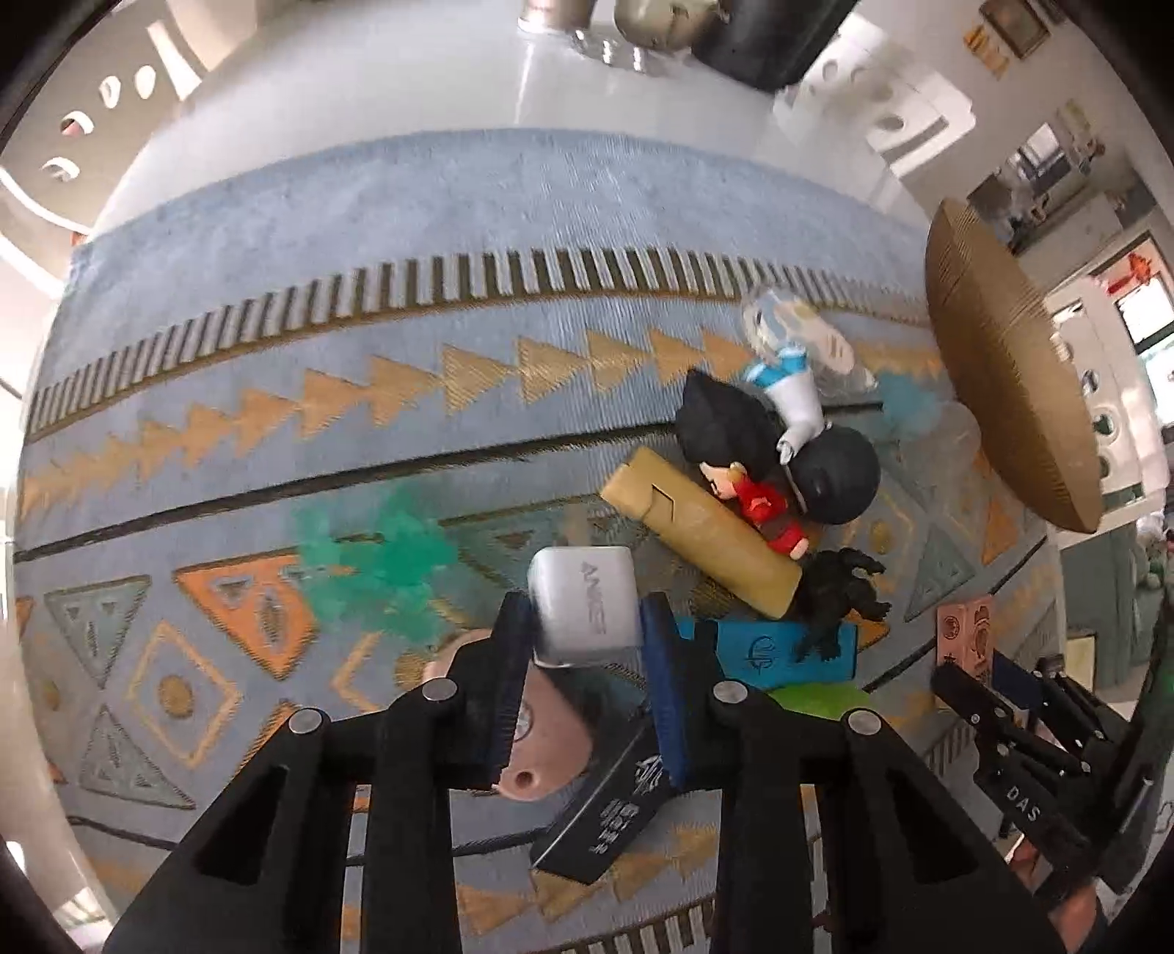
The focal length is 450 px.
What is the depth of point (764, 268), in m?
0.199
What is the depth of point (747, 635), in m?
0.134
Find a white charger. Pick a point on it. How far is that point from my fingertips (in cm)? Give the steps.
Where the fingertips would meet: at (581, 607), depth ~ 13.1 cm
White charger: at (585, 597), depth ~ 11.5 cm
Ahead = object depth - fingertip depth = 11.5 - 13.1 = -1.6 cm
Right of the fingertips ~ 0.1 cm
Down from the fingertips ~ -0.7 cm
Straight-line distance = sqrt(ahead**2 + right**2 + down**2) = sqrt((-1.6)**2 + 0.1**2 + (-0.7)**2) = 1.7 cm
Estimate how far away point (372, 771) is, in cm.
6.3
